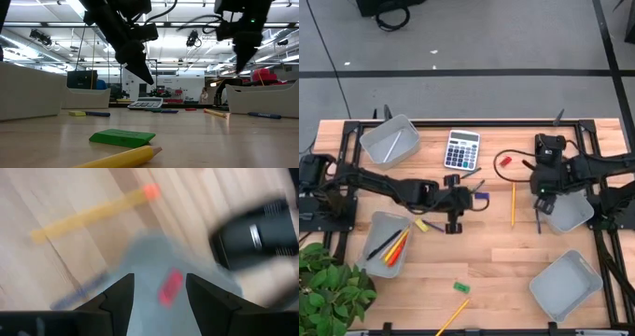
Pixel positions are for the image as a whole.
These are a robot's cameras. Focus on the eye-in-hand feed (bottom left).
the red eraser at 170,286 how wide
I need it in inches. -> Approx. 1.1 inches.
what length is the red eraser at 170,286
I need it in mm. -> Approx. 57 millimeters.
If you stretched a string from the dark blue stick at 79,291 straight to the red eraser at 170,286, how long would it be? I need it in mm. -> Approx. 128 millimeters.
